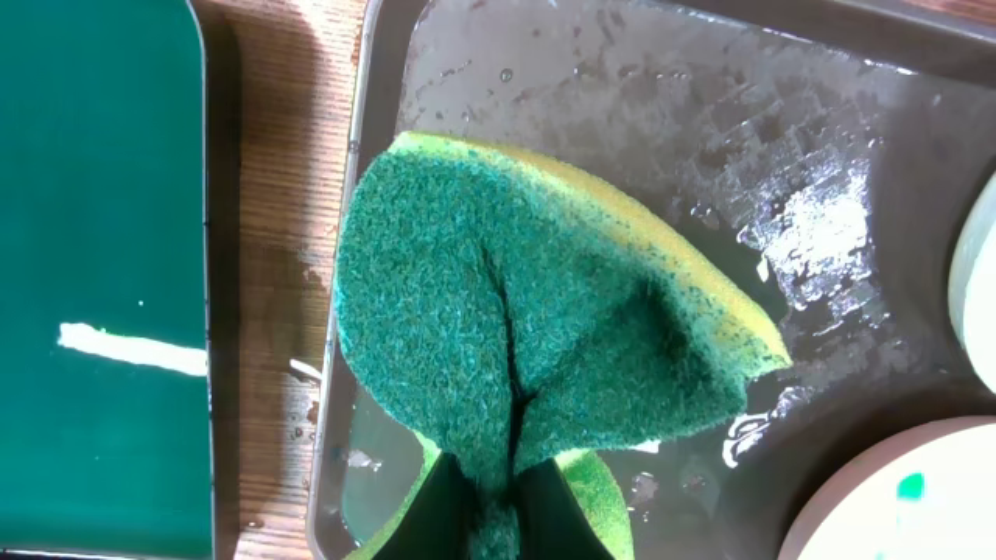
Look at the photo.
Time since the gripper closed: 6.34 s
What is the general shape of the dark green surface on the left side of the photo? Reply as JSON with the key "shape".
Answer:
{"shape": "rectangle"}
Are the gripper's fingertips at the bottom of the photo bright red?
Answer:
No, they're black.
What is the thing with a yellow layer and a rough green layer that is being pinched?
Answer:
It looks like a kitchen scrubbing sponge.
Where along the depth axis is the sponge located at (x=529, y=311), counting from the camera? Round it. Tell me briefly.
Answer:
It's about 8 cm away.
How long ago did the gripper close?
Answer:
6.34 s ago
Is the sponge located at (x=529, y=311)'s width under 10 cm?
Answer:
Yes
